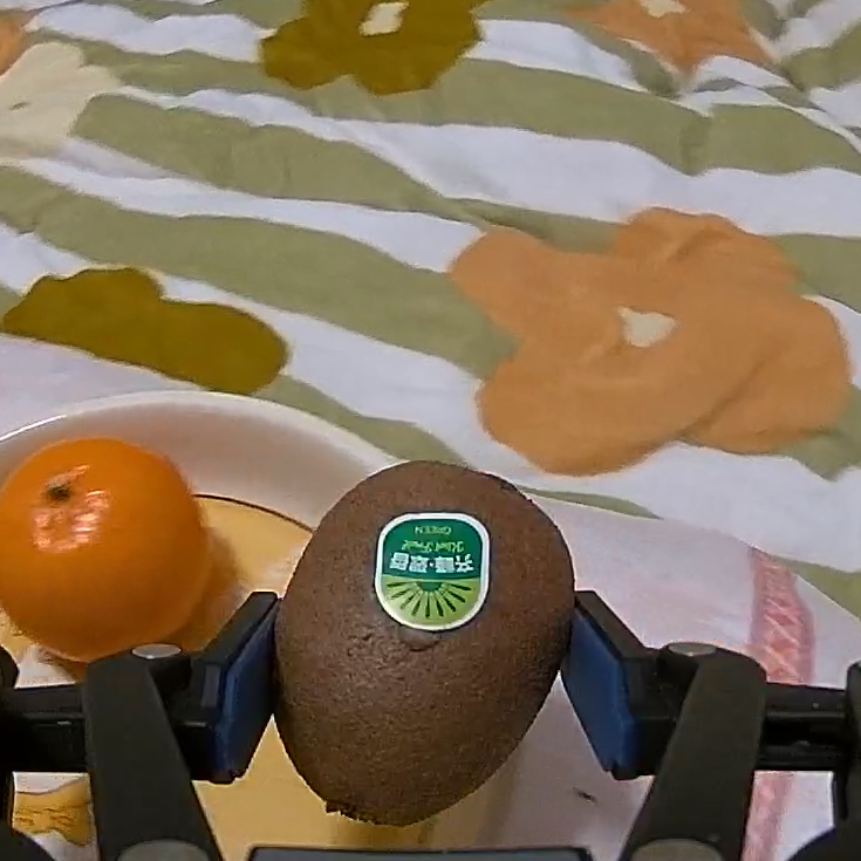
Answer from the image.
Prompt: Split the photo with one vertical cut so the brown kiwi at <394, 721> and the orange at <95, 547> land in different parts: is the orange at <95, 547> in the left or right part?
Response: Left

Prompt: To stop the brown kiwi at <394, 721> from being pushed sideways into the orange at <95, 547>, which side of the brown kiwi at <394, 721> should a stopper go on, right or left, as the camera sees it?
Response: Left

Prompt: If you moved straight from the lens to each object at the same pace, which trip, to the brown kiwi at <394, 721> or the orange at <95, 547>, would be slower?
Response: The orange

